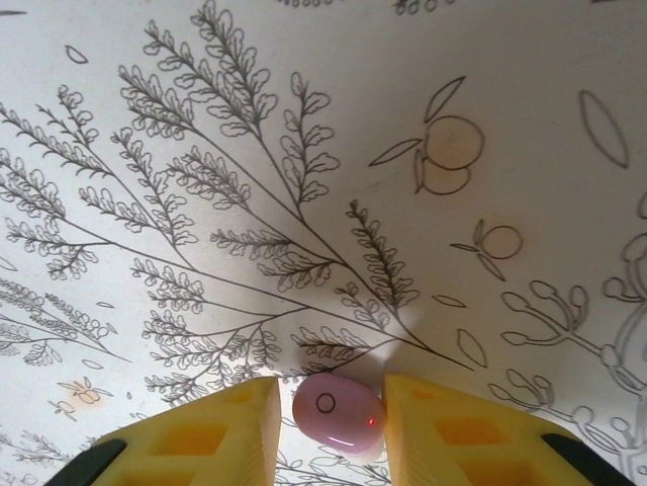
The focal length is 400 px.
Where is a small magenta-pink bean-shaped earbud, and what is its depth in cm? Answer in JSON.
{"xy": [339, 413], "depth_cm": 9.0}
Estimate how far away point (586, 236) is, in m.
0.067
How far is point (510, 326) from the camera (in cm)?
7.9
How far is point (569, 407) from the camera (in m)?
0.085
